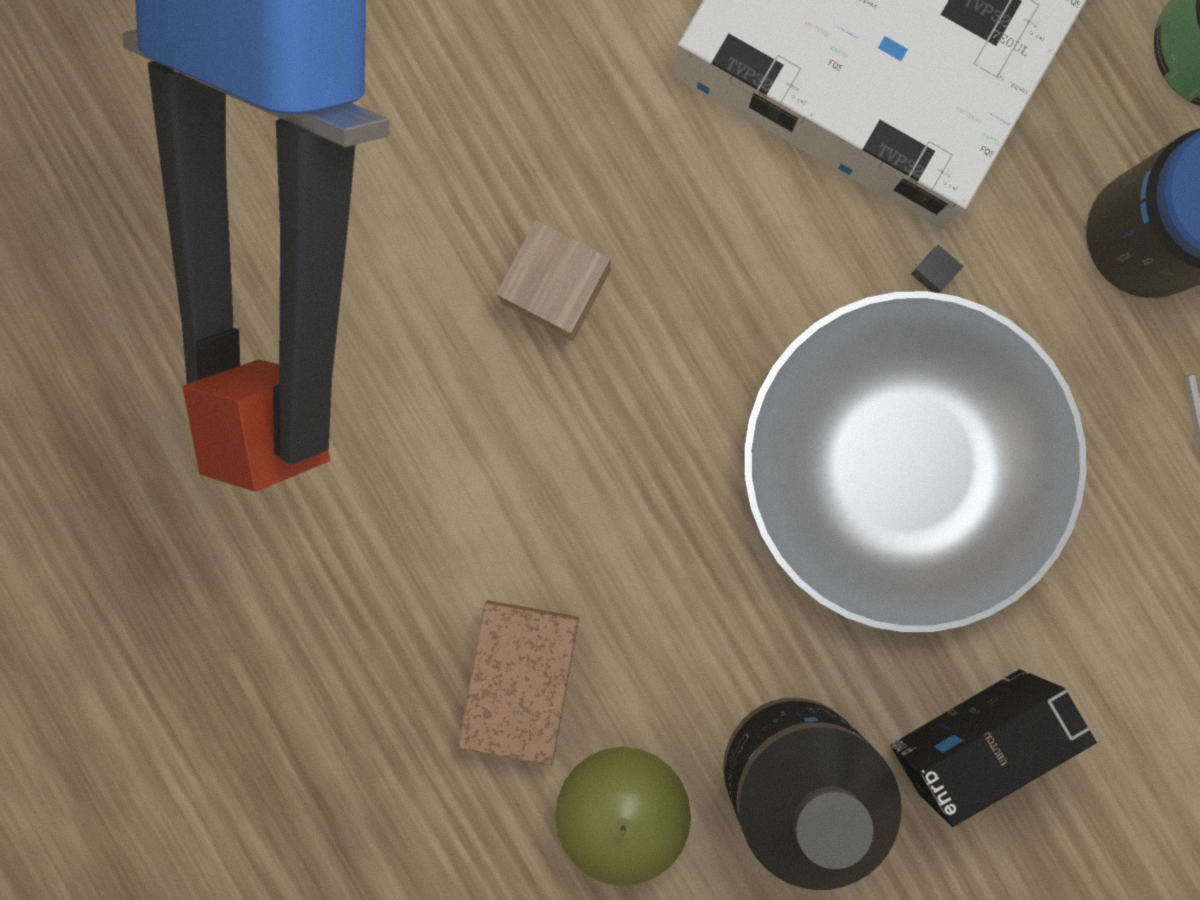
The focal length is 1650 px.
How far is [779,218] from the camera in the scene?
81.2 cm

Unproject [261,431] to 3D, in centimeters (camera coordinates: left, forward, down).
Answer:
(11.9, 58.0, -0.6)

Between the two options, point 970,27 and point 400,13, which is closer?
point 970,27

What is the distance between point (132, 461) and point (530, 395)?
0.198 meters

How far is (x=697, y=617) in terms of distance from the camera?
2.646 ft

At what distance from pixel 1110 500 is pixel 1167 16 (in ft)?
0.766

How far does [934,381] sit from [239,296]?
34.3cm

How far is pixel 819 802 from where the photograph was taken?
65.0 centimetres

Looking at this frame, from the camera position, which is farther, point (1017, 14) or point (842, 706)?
point (842, 706)

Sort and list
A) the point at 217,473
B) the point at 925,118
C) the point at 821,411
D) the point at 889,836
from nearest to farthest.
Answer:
the point at 217,473 < the point at 889,836 < the point at 925,118 < the point at 821,411

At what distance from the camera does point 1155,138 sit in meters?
0.811

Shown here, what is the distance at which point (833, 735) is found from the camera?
69.4 centimetres

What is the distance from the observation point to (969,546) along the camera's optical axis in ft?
2.619

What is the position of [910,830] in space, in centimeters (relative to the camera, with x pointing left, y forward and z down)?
(-15.1, 80.2, 18.5)

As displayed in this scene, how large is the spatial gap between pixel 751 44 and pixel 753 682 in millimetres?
303

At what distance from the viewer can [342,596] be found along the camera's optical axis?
2.654 feet

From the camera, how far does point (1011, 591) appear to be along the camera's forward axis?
772mm

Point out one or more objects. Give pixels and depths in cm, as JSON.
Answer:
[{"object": "bottle", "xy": [811, 794], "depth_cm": 65.9}, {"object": "bowl", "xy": [915, 461], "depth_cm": 80.4}]
